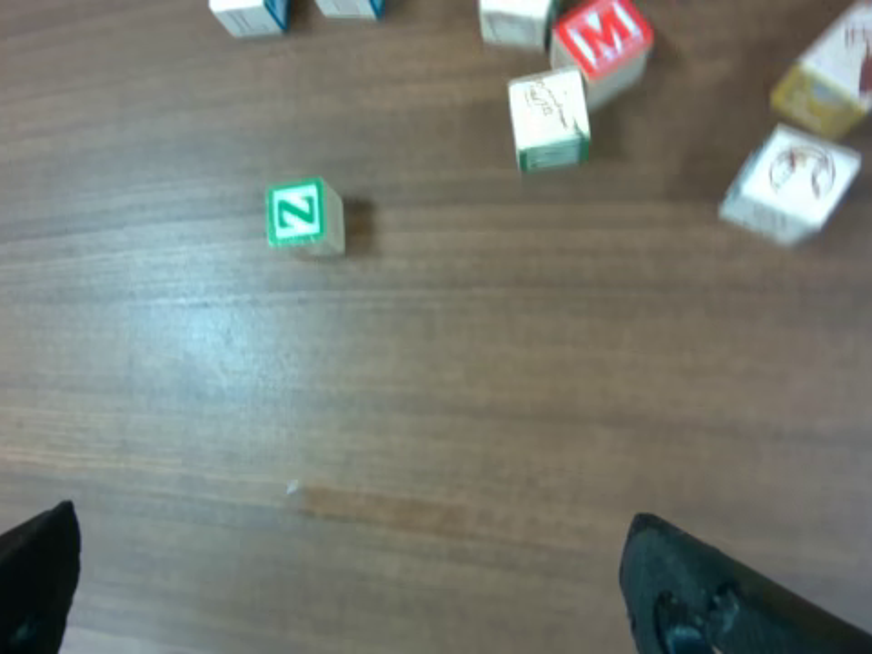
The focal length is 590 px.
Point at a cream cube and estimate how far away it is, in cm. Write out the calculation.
Position in the image: (798, 173)
Opposite edges: (749, 161), (833, 211)
Size in pixels = √((833 − 749)² + (211 − 161)²) = 98 px
Real size ≈ 3.5 cm
Depth = focal length × real size ÷ size in pixels = 590 × 3.5 ÷ 98 = 21.1 cm
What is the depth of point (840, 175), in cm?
21.8
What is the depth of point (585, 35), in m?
0.251
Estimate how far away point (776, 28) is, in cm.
25.8
